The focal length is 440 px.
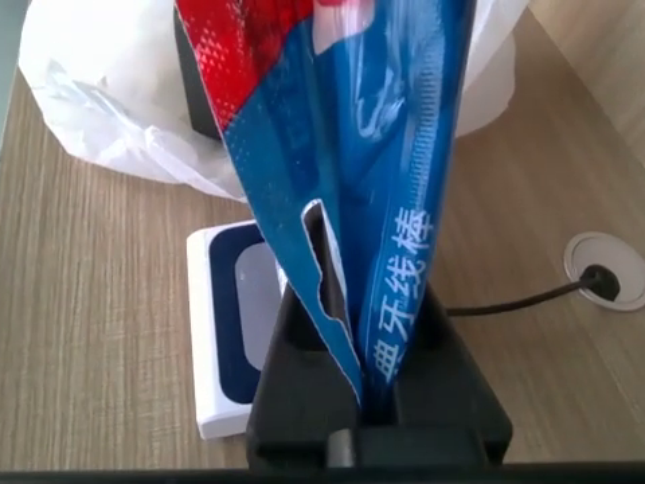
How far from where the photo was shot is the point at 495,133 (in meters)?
0.34

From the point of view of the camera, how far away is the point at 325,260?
77mm

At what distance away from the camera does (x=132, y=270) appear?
0.24m

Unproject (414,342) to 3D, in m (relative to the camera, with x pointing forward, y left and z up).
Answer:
(0.083, -0.017, -0.019)

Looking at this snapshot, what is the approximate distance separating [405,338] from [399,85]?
4.2 centimetres

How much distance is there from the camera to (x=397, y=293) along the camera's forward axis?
0.252ft

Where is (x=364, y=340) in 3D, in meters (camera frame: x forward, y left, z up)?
(0.079, -0.008, -0.018)

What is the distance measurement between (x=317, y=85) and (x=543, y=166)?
0.30 metres

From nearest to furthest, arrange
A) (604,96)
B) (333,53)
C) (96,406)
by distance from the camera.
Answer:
1. (333,53)
2. (96,406)
3. (604,96)

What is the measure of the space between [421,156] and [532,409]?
0.21 metres

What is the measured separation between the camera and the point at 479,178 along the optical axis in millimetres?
314

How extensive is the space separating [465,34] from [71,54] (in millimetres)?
268

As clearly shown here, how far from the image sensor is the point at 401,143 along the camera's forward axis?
7.2 centimetres

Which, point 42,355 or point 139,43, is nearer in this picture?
point 42,355

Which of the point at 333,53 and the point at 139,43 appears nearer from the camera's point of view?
the point at 333,53

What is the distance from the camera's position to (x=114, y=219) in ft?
0.84

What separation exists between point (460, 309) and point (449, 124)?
202 millimetres

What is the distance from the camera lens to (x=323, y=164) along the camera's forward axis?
7.3cm

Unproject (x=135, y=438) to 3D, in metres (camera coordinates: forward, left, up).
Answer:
(0.198, 0.086, -0.091)

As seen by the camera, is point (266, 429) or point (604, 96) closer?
point (266, 429)

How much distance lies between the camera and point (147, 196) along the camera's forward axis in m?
0.27

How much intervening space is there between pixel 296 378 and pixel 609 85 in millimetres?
366

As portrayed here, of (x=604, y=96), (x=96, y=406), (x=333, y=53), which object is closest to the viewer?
(x=333, y=53)
